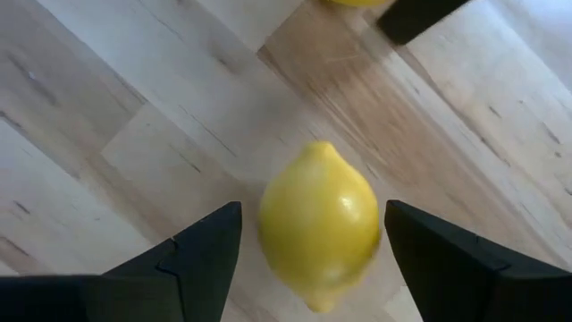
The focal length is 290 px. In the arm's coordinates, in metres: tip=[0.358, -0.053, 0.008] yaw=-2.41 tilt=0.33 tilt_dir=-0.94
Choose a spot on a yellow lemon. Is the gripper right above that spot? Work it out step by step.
Yellow lemon: at (318, 217)
Spot straight below the gripper: (320, 211)
Gap right in the image ~ -0.003 m
Gap up in the image ~ 0.001 m
Image right, in the arm's axes = (cos(yaw), sin(yaw)) = (cos(-2.41), sin(-2.41)) = (-0.744, -0.668)
Image up, in the arm's axes = (-sin(yaw), cos(yaw)) = (0.668, -0.744)
Move = gap right * image right + gap up * image up = -0.003 * (-0.744, -0.668) + 0.001 * (0.668, -0.744) = (0.003, 0.001) m
New position = tip + move = (0.358, -0.053) + (0.003, 0.001) = (0.361, -0.052) m
Length of the move = sqrt(0.003**2 + 0.001**2) = 0.003 m
Lined up (within 0.02 m)? 0.003 < 0.02, so yes
